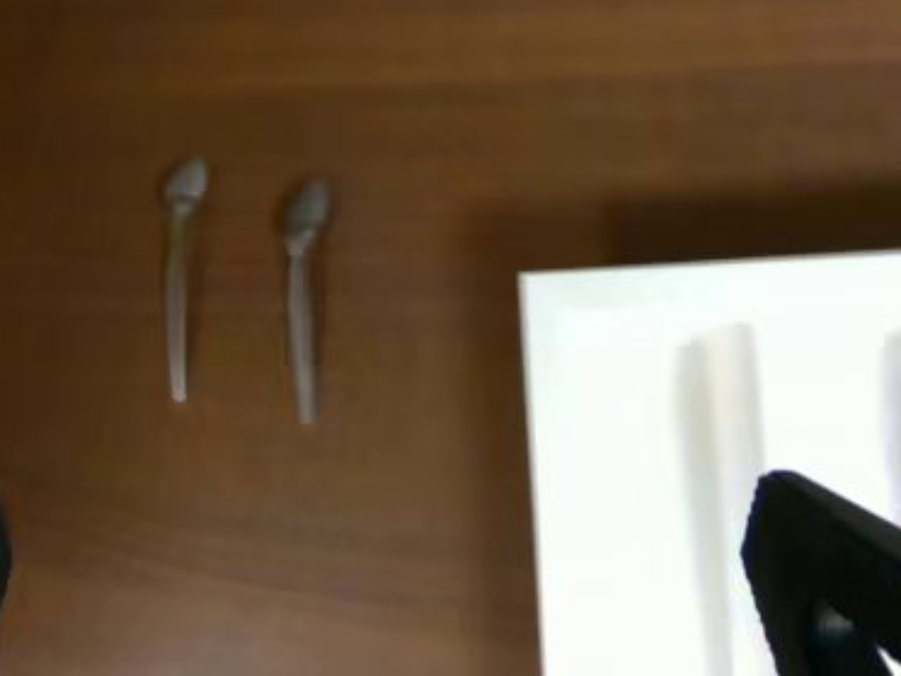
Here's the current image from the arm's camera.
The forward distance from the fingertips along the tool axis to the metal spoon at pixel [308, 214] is 31.9 centimeters.
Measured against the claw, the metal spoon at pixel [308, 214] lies left.
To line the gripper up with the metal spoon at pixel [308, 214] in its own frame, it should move 4.0 centimeters to the left and 10.2 centimeters down.
